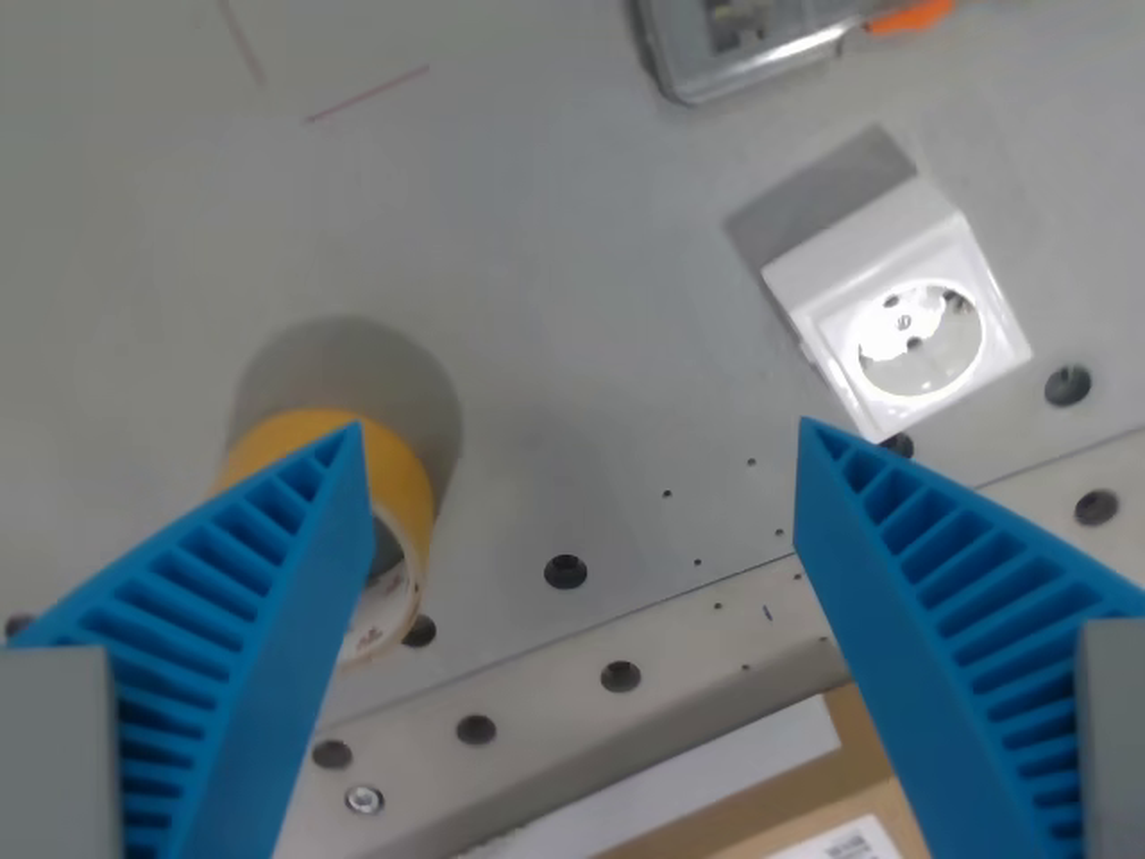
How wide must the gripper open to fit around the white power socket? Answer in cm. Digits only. 6.2
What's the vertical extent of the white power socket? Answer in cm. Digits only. 5.1
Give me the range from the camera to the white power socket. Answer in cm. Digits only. 36.7
